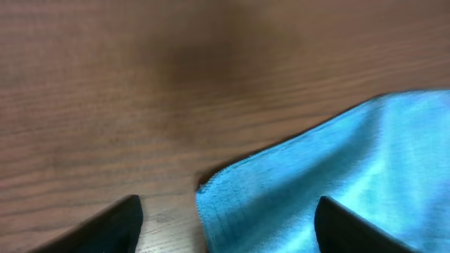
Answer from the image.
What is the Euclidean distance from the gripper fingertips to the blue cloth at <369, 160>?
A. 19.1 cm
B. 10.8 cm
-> A.
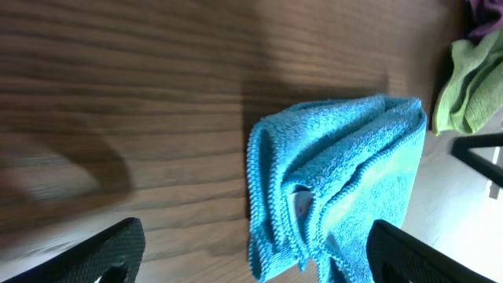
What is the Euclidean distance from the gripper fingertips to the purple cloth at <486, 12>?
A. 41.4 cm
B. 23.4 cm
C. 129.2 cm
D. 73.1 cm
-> A.
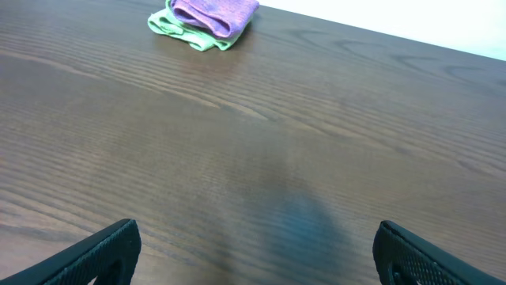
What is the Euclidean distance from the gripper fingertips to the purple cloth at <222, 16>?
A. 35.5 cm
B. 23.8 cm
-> A.
